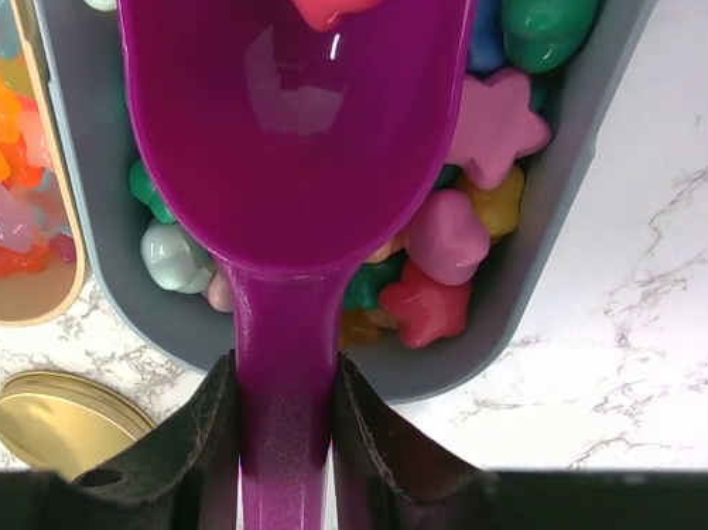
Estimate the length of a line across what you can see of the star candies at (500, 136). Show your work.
True size: about 2.3 cm
Opposite edges: (489, 188), (515, 69)
Size in the image = sqrt((515 - 489)^2 + (188 - 69)^2) = 122 px
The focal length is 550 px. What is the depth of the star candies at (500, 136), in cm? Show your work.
Distance = focal length * true size / size in the image = 550 * 2.3 / 122 = 10.4 cm
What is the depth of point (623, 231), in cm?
15.2
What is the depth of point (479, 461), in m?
0.234
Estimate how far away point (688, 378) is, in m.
0.183
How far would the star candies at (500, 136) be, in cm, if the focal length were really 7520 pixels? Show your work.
Distance = focal length * true size / size in the image = 7520 * 2.3 / 122 = 141.8 cm
